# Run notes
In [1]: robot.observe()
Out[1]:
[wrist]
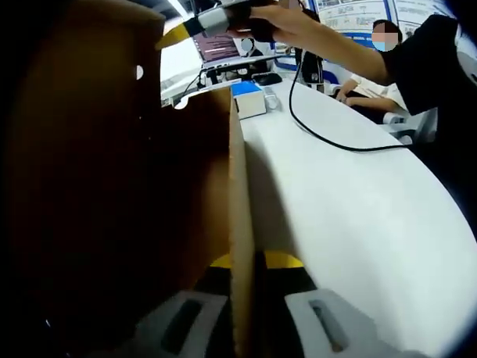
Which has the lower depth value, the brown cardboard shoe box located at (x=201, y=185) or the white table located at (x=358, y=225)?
It looks like the white table is nearer.
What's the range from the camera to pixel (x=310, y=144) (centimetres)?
Maybe 21.2 centimetres.
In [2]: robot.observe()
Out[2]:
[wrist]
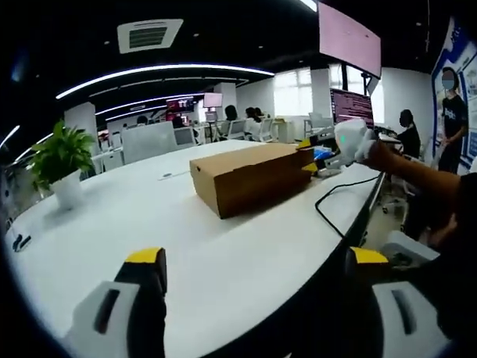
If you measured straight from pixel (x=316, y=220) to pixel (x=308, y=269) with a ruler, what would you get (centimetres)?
Approximately 7.6 centimetres.
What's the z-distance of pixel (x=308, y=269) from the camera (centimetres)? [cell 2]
16.9 centimetres from the camera.
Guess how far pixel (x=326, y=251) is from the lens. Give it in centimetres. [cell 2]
16.6 centimetres.
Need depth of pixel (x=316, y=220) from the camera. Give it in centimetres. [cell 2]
That's 21.7 centimetres.
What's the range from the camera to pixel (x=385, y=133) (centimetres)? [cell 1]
Roughly 18.8 centimetres from the viewpoint.
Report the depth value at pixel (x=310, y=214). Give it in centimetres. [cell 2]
Close to 23.7 centimetres.
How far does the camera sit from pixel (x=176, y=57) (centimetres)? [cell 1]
Pixel (x=176, y=57) sits about 321.7 centimetres away.
